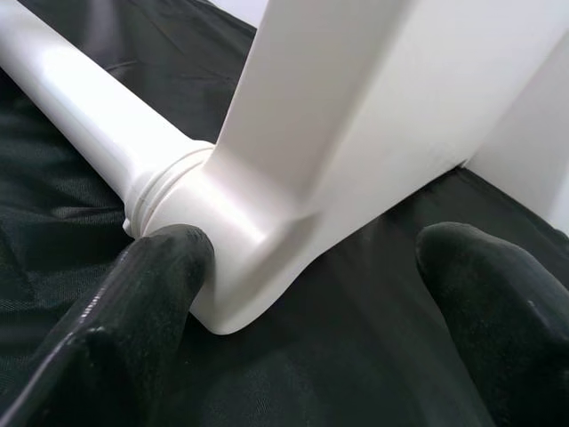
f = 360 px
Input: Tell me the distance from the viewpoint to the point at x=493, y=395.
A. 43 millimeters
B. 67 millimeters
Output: B
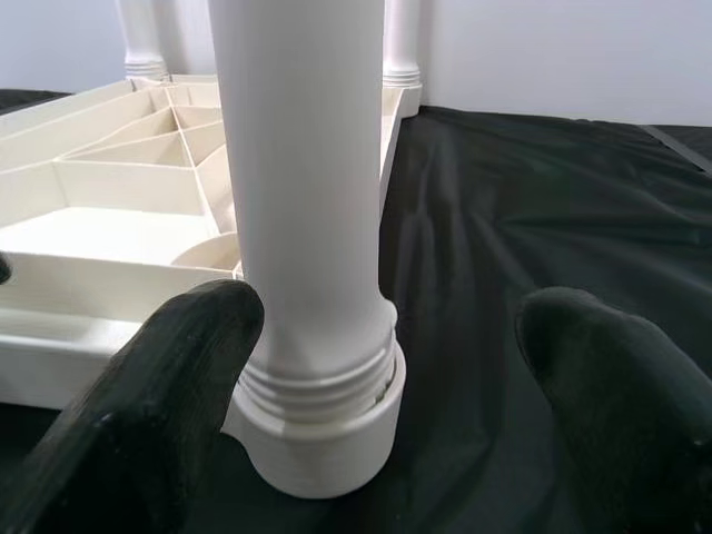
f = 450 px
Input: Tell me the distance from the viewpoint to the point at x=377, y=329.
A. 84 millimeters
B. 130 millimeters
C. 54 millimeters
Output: B
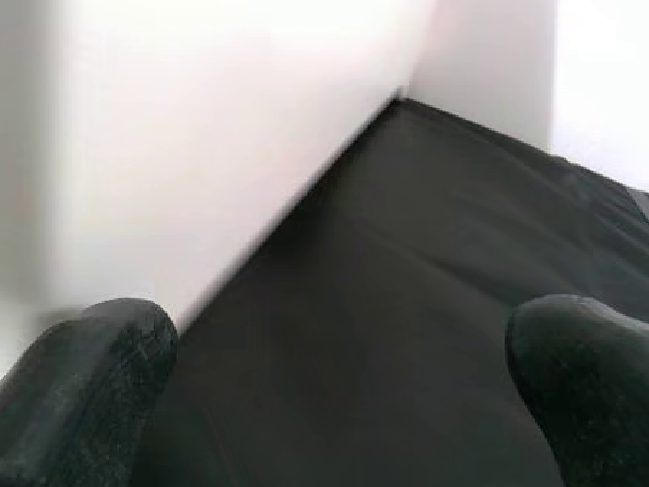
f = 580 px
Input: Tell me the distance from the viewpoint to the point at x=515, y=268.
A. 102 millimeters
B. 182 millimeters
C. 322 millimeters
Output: C
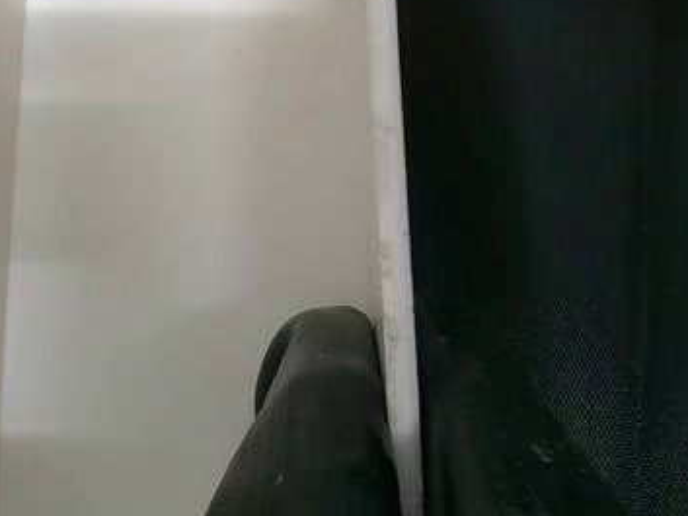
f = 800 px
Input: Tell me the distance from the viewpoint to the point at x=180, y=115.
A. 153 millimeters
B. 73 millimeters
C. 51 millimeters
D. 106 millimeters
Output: A
